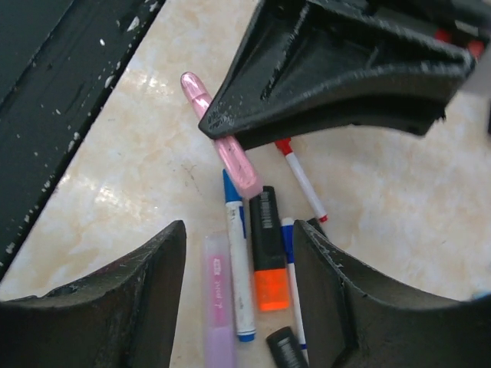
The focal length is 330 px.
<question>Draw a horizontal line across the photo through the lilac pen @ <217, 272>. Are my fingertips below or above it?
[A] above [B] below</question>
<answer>[A]</answer>
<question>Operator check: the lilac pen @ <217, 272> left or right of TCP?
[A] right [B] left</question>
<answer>[B]</answer>
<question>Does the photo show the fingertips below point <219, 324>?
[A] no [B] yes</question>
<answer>[A]</answer>
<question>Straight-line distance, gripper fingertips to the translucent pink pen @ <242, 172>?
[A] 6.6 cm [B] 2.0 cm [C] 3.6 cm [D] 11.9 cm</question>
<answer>[C]</answer>
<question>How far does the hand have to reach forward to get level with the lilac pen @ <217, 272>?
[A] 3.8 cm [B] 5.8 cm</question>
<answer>[A]</answer>
